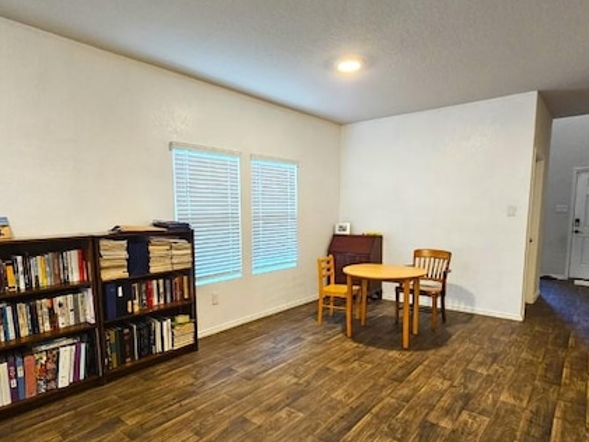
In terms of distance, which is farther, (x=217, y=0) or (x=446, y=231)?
(x=446, y=231)

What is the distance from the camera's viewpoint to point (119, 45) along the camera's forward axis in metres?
2.94

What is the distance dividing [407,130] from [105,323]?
413 cm

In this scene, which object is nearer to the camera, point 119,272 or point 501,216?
point 119,272

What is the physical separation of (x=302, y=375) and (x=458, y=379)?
119 centimetres

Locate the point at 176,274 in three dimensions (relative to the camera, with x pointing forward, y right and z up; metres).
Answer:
(3.28, -1.04, -0.49)

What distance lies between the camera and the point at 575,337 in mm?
3625

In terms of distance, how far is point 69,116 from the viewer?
285 centimetres

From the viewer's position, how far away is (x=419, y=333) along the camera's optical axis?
12.4 feet

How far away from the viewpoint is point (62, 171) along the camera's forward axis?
281cm

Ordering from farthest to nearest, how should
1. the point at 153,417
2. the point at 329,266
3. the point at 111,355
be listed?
1. the point at 329,266
2. the point at 111,355
3. the point at 153,417

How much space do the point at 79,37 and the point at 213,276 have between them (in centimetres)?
227

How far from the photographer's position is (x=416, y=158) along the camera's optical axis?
4915 mm

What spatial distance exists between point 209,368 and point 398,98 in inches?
135

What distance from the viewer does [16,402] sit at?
2.29m

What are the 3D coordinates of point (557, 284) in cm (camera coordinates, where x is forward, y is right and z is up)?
(619, 442, -110)

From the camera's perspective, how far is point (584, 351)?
3.28 metres

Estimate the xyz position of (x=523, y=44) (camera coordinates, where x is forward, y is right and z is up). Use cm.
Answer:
(287, 169, 128)

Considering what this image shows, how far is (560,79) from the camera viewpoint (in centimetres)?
364

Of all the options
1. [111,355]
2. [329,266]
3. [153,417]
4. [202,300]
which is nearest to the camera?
[153,417]

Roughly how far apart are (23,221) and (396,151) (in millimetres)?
4181

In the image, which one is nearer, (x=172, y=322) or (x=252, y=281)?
(x=172, y=322)

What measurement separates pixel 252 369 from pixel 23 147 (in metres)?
2.32
